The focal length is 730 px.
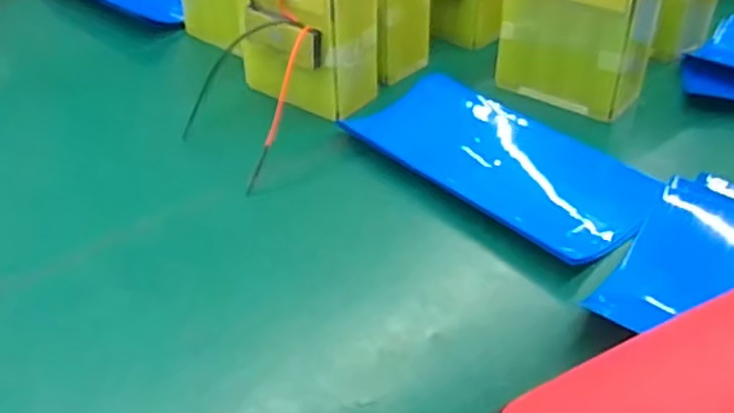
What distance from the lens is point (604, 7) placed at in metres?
0.70

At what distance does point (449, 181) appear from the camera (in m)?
0.82

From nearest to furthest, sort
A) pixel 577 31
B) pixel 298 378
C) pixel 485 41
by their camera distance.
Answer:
pixel 298 378 → pixel 577 31 → pixel 485 41

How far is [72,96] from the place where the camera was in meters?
0.85

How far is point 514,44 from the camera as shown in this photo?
31.20 inches

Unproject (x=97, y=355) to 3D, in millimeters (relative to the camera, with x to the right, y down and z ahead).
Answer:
(-208, 115, 551)

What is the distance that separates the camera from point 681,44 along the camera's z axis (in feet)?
2.81

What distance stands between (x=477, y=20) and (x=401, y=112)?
6.38 inches

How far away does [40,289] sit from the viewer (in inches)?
23.59

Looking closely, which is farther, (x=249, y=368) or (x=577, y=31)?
(x=577, y=31)

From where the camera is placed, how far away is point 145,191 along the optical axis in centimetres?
69.8

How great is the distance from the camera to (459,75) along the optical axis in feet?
2.86

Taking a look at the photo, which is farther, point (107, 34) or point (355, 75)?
point (107, 34)

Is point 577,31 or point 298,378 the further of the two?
point 577,31

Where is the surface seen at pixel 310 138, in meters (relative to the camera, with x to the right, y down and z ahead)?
(-0.058, -0.068, 0.738)

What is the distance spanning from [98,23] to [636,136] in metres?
0.69

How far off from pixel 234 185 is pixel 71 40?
0.41 metres

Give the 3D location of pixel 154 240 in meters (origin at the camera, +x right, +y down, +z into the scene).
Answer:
(-0.190, 0.031, 0.644)

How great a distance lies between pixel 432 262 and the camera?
0.61 m

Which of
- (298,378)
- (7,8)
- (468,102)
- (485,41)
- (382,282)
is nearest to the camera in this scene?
(298,378)

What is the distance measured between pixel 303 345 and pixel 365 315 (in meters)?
0.05

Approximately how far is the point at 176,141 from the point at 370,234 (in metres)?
0.25

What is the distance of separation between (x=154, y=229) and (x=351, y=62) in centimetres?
26.0
